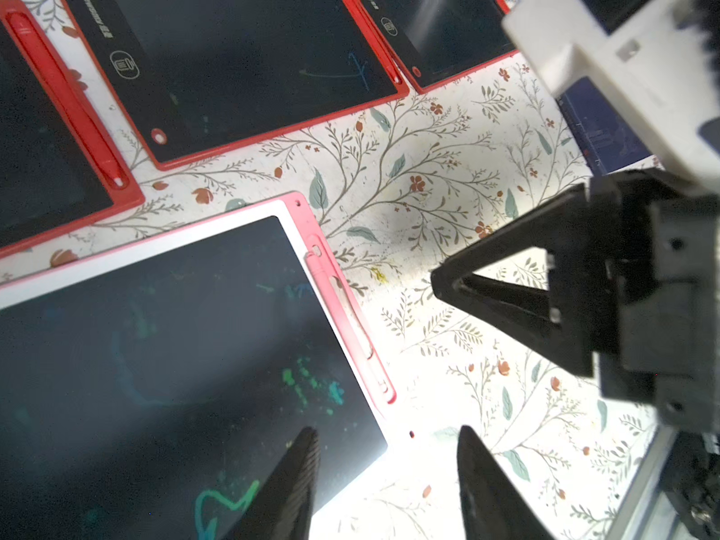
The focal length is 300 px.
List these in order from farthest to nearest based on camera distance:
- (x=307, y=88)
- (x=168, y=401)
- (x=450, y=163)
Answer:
1. (x=450, y=163)
2. (x=307, y=88)
3. (x=168, y=401)

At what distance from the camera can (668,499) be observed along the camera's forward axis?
0.828ft

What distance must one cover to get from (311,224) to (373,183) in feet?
0.21

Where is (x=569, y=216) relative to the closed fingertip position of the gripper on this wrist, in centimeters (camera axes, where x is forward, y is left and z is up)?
(0.4, -6.4, 6.8)

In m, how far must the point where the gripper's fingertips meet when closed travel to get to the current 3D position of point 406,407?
0.12

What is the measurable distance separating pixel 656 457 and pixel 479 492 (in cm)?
34.0

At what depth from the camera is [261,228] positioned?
20.9 centimetres

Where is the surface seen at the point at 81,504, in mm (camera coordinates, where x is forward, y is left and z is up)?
(150, 127, -101)

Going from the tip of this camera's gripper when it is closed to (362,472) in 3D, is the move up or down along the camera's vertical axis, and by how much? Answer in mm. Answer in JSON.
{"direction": "down", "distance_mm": 68}

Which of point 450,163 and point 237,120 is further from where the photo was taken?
point 450,163

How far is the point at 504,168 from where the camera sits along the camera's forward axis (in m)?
0.30

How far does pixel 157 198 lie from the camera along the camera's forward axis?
7.84 inches

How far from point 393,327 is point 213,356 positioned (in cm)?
11.6

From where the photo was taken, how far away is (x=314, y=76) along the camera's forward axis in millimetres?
253

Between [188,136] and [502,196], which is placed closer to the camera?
[188,136]

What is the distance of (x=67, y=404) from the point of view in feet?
0.52

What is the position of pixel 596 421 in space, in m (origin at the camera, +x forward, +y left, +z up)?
(0.253, -0.212, -0.127)

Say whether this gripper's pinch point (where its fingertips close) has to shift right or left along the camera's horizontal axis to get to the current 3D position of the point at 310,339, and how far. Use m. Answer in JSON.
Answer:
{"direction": "left", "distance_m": 0.039}

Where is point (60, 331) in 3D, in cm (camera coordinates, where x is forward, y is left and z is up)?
(16.5, 14.9, -2.9)

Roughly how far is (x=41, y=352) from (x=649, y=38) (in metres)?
0.27

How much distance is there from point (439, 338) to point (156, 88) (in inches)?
9.99

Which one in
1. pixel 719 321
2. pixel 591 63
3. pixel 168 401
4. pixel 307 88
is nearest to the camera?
pixel 719 321

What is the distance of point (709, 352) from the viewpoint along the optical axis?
7.0 cm

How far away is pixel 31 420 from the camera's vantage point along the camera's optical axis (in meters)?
0.15

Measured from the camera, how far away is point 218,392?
0.18 metres

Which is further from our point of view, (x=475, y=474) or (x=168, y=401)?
(x=168, y=401)

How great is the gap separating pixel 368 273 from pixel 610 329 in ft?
0.51
